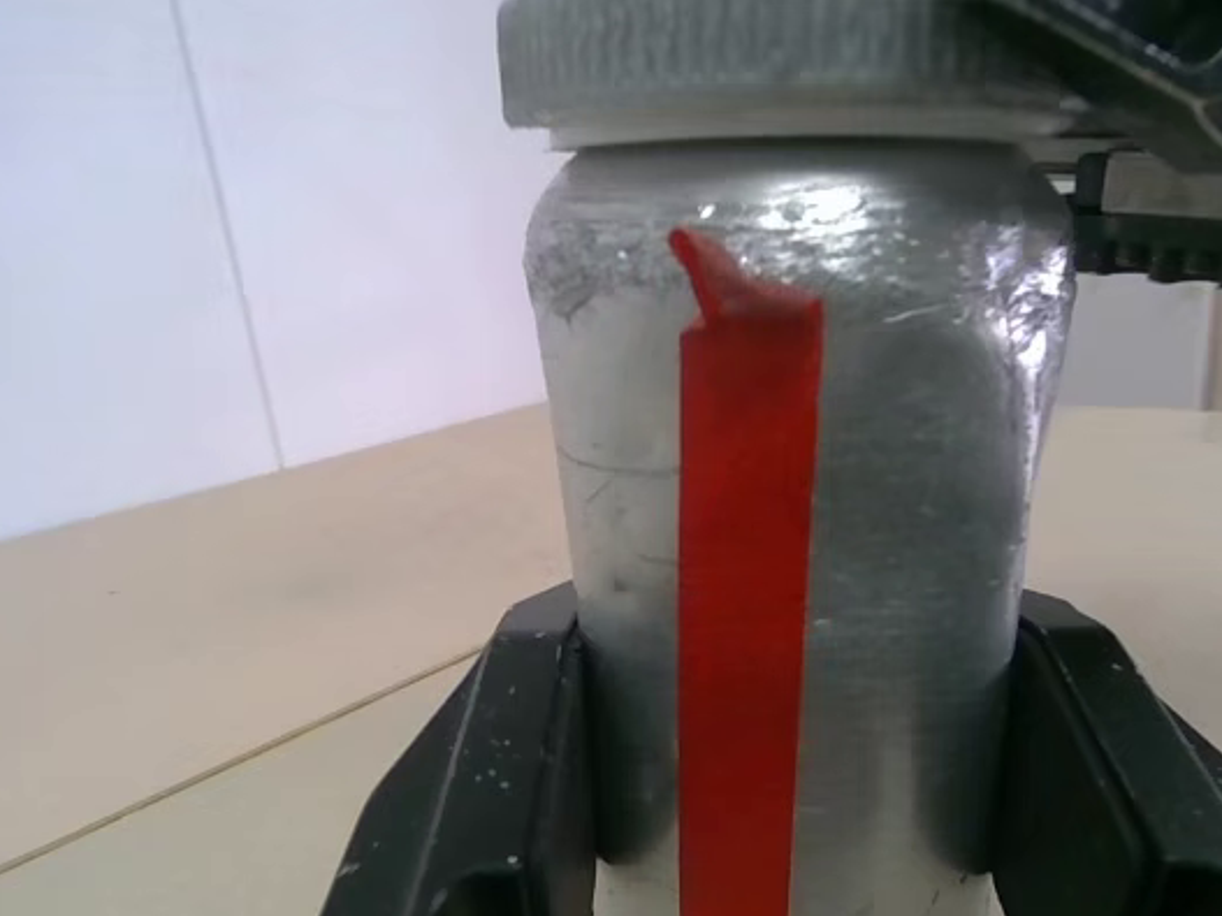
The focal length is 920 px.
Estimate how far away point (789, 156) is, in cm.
6.1
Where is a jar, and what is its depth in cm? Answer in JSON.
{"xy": [796, 580], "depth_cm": 6.6}
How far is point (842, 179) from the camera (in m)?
0.06
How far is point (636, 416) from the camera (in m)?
0.07
